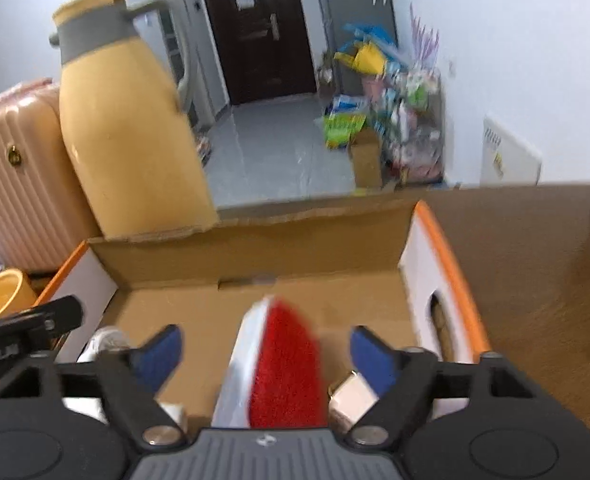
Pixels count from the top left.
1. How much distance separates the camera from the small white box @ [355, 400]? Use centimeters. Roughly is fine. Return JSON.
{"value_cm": 18}
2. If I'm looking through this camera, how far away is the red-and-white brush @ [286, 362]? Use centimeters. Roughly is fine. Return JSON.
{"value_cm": 19}
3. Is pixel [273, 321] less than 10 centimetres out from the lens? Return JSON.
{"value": false}
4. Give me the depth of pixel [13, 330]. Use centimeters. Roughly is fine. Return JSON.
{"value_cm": 11}
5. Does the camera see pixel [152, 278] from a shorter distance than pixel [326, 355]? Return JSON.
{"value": false}
